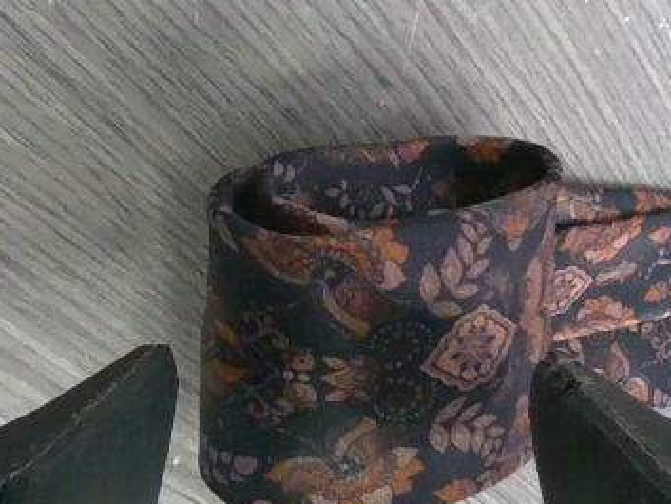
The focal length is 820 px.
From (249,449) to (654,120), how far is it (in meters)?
0.141

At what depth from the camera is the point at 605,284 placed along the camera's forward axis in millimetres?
224

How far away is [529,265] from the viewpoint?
0.146 meters

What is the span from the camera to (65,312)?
171 mm

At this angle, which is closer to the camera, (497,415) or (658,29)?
(497,415)

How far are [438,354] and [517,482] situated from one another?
12.6 centimetres

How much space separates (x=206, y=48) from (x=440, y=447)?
3.47 inches

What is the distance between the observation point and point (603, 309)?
226 millimetres

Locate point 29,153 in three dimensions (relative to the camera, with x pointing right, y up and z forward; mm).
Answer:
(-57, 18, 156)

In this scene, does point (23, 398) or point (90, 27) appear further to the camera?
point (23, 398)

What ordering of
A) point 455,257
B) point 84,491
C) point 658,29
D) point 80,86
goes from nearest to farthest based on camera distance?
point 84,491 < point 455,257 < point 80,86 < point 658,29

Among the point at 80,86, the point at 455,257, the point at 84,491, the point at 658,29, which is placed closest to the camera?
the point at 84,491

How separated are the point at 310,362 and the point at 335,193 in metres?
0.042

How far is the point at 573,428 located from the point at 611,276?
0.114m

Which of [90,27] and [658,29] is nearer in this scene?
[90,27]

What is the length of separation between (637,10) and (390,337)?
11.6cm

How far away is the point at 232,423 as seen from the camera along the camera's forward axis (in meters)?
0.145

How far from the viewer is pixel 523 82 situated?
0.638 feet

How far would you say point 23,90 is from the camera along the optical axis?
15.2cm

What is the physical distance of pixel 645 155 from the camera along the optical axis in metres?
0.219

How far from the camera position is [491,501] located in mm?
247

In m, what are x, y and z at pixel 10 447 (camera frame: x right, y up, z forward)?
(-0.038, -0.023, 0.097)

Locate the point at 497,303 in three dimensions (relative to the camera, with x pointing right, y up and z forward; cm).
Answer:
(2.8, -0.9, 14.3)
